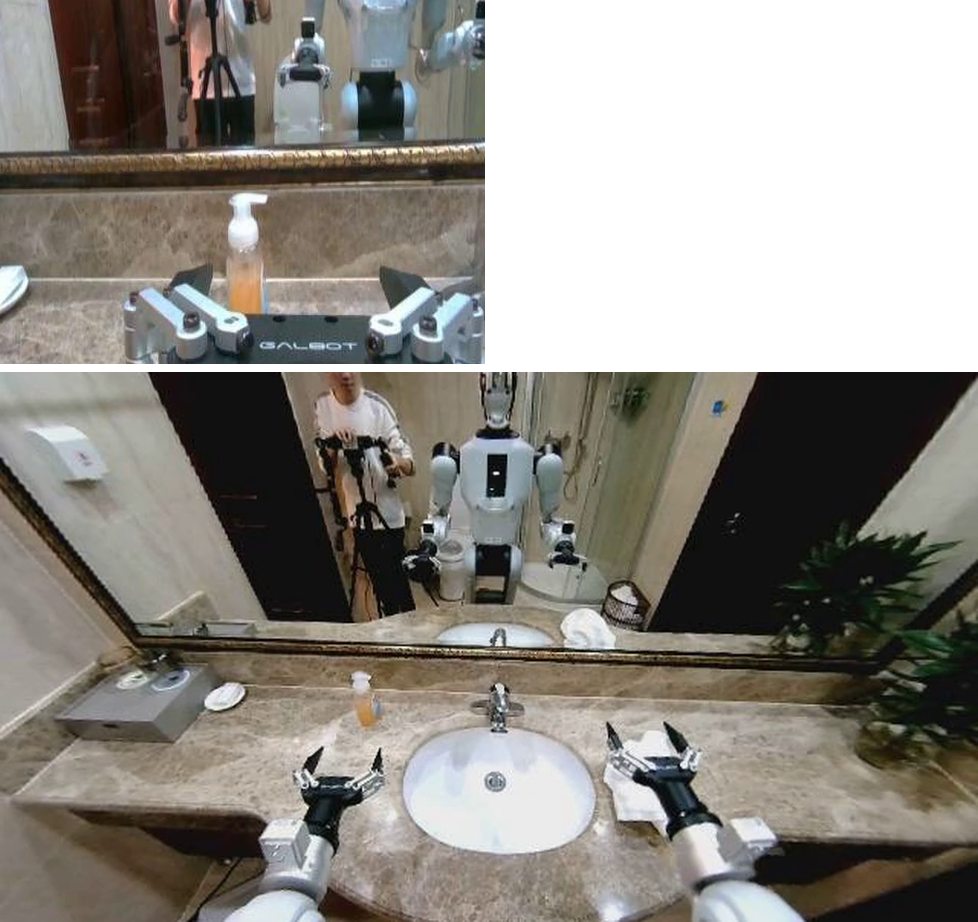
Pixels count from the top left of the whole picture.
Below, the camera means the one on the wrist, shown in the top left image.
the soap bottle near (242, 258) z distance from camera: 48 cm
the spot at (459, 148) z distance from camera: 50 cm
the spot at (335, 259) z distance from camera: 58 cm
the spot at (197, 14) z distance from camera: 160 cm
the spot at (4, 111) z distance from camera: 105 cm
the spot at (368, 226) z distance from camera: 56 cm
